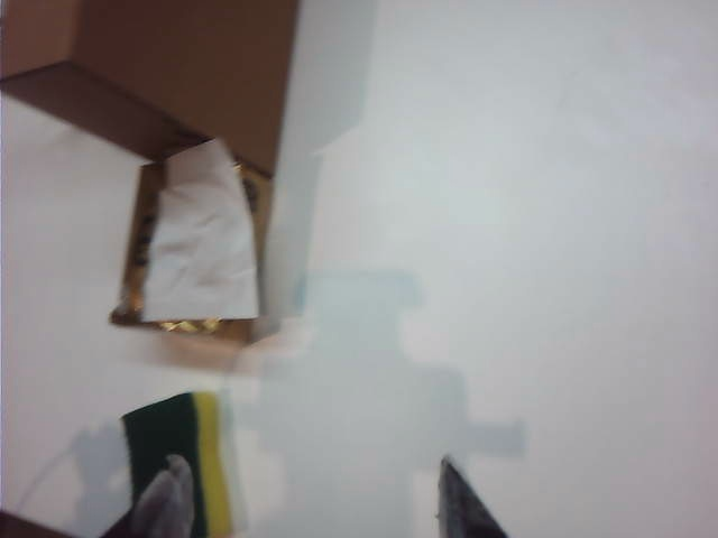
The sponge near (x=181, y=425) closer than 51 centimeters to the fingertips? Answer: yes
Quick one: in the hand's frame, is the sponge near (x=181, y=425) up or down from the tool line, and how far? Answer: 21.7 centimeters down
